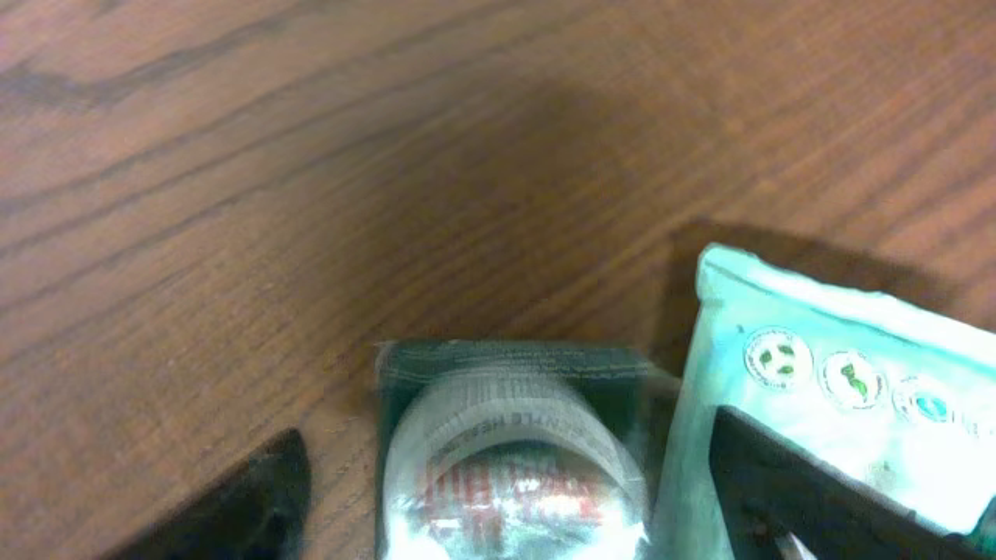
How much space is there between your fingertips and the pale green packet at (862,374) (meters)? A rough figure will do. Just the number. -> 0.09
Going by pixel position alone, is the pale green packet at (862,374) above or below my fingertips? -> above
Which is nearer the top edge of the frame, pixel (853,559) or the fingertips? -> the fingertips
